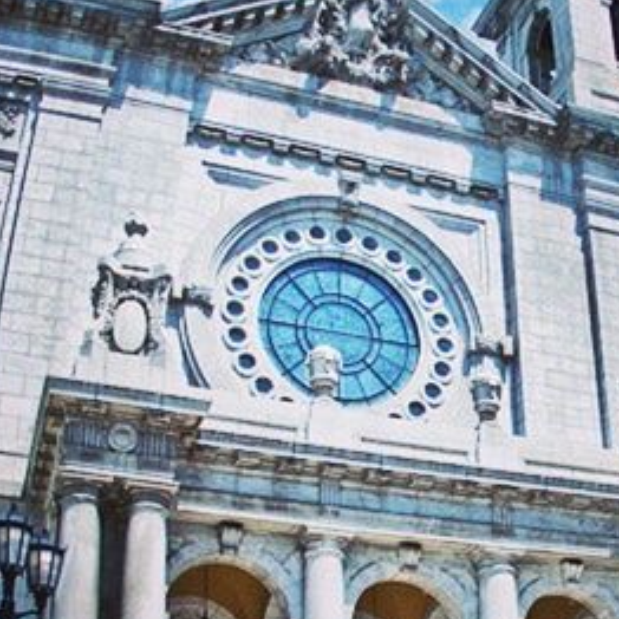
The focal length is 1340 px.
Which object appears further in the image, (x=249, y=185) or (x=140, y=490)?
(x=249, y=185)

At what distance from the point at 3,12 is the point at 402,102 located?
28.6ft

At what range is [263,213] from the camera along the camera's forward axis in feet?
92.9

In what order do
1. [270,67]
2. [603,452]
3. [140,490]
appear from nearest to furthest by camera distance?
[140,490] → [603,452] → [270,67]

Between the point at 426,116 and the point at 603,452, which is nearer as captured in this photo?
the point at 603,452

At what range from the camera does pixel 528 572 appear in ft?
74.3

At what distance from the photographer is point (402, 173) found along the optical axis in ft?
98.2

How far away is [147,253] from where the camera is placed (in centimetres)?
2246

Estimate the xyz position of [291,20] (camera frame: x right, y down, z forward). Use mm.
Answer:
(-354, -6500, 30782)

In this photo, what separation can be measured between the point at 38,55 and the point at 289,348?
774 cm

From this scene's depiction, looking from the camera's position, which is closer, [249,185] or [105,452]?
[105,452]

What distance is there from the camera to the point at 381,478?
21711mm

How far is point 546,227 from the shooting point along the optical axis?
30.5 m

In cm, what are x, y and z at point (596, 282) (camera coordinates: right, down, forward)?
(650, -63, 2990)

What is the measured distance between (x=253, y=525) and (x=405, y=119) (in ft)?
41.5

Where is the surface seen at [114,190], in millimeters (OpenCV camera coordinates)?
(-3785, -2324, 27082)

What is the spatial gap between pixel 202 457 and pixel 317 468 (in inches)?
73.6

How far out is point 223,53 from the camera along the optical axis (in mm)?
29294

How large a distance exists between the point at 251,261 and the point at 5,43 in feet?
21.3

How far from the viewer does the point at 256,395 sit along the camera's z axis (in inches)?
1027

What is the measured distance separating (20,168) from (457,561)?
11559 mm

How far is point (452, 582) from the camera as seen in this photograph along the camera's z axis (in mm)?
22045

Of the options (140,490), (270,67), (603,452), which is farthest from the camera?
(270,67)
